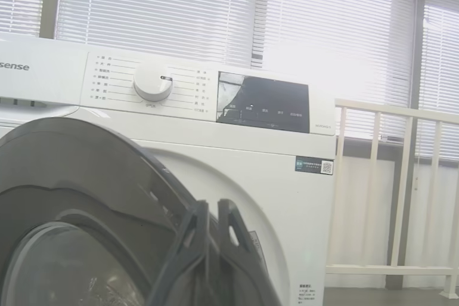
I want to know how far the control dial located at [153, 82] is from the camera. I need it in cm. 41 centimetres
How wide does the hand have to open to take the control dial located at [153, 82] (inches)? 2 inches
